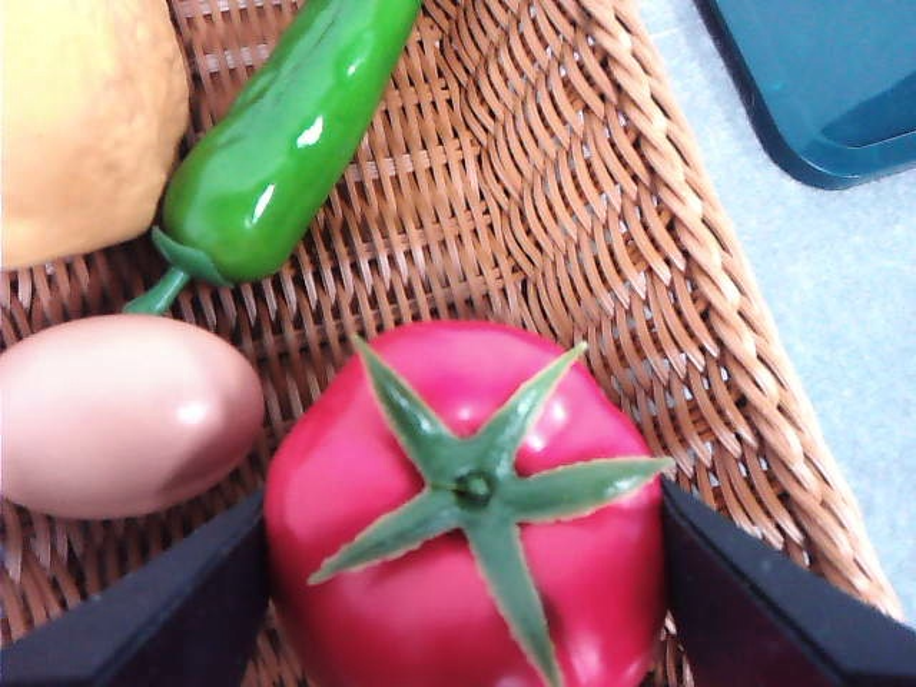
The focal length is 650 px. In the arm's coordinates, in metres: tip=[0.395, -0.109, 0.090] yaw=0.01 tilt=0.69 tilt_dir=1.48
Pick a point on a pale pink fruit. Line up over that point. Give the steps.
Pale pink fruit: at (122, 415)
Going straight down, the gripper lands at: (474, 500)
Error right in the image ~ -0.071 m
Error up in the image ~ 0.018 m
Image right, in the arm's axes = (cos(yaw), sin(yaw)) = (cos(0.01), sin(0.01)) = (1.000, 0.010)
Image up, in the arm's axes = (-sin(yaw), cos(yaw)) = (-0.010, 1.000)
Move = error right * image right + error up * image up = -0.071 * (1.000, 0.010) + 0.018 * (-0.010, 1.000) = (-0.071, 0.017) m
Target = tip + move = (0.395, -0.109) + (-0.071, 0.017) = (0.324, -0.092) m
Length of the move = sqrt((-0.071)**2 + 0.017**2) = 0.073 m
Lined up already (within 0.02 m)? 0.073 >= 0.02, so no
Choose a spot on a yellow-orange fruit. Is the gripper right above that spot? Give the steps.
Yellow-orange fruit: at (79, 120)
Going straight down, the gripper lands at: (474, 500)
Error right in the image ~ -0.082 m
Error up in the image ~ 0.076 m
Image right, in the arm's axes = (cos(yaw), sin(yaw)) = (cos(0.01), sin(0.01)) = (1.000, 0.010)
Image up, in the arm's axes = (-sin(yaw), cos(yaw)) = (-0.010, 1.000)
Move = error right * image right + error up * image up = -0.082 * (1.000, 0.010) + 0.076 * (-0.010, 1.000) = (-0.083, 0.075) m
Target = tip + move = (0.395, -0.109) + (-0.083, 0.075) = (0.312, -0.034) m
Length of the move = sqrt((-0.083)**2 + 0.075**2) = 0.112 m
Lined up (within 0.02 m)? 0.112 >= 0.02, so no
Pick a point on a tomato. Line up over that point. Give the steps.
Tomato: at (473, 574)
Going straight down, the gripper lands at: (474, 500)
Error right in the image ~ -0.001 m
Error up in the image ~ -0.013 m
Image right, in the arm's axes = (cos(yaw), sin(yaw)) = (cos(0.01), sin(0.01)) = (1.000, 0.010)
Image up, in the arm's axes = (-sin(yaw), cos(yaw)) = (-0.010, 1.000)
Move = error right * image right + error up * image up = -0.001 * (1.000, 0.010) + (-0.013) * (-0.010, 1.000) = (-0.001, -0.013) m
Target = tip + move = (0.395, -0.109) + (-0.001, -0.013) = (0.394, -0.122) m
Length of the move = sqrt((-0.001)**2 + (-0.013)**2) = 0.013 m
Lined up already (within 0.02 m)? 0.013 < 0.02, so yes
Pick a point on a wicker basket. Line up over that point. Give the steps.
Wicker basket: at (573, 188)
Going straight down, the gripper lands at: (474, 500)
Error right in the image ~ 0.027 m
Error up in the image ~ 0.079 m
Image right, in the arm's axes = (cos(yaw), sin(yaw)) = (cos(0.01), sin(0.01)) = (1.000, 0.010)
Image up, in the arm's axes = (-sin(yaw), cos(yaw)) = (-0.010, 1.000)
Move = error right * image right + error up * image up = 0.027 * (1.000, 0.010) + 0.079 * (-0.010, 1.000) = (0.026, 0.079) m
Target = tip + move = (0.395, -0.109) + (0.026, 0.079) = (0.421, -0.030) m
Length of the move = sqrt(0.026**2 + 0.079**2) = 0.083 m
Lined up already (within 0.02 m)? 0.083 >= 0.02, so no
